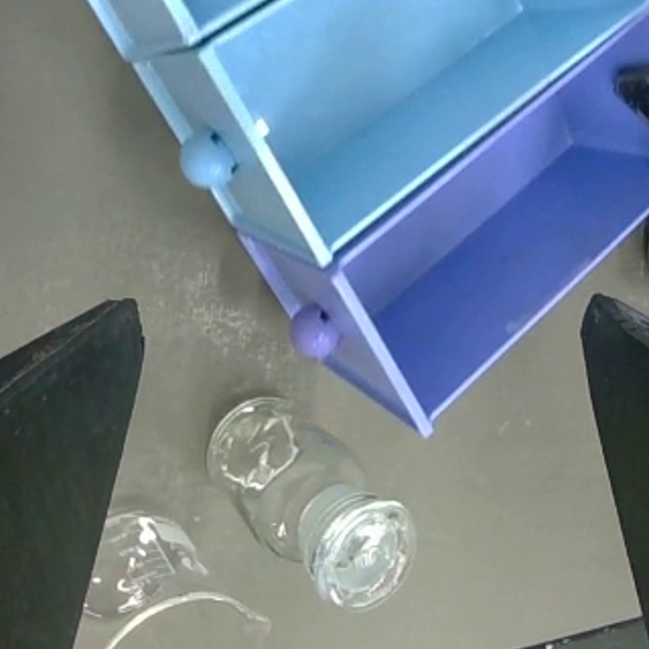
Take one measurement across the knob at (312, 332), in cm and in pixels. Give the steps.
Real size ≈ 2.0 cm
Edge pixels: (294, 314), (334, 354)
Size in the image = √((334 - 294)² + (354 - 314)²) = 57 px
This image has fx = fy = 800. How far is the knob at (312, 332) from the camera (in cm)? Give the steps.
Distance = focal length · real size / size in the image = 800 · 2.0 / 57 = 28.1 cm
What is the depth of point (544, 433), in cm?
41.2
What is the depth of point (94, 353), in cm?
12.4
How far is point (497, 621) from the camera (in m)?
0.417
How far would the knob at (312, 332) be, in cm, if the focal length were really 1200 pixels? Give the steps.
Distance = focal length · real size / size in the image = 1200 · 2.0 / 57 = 42.1 cm
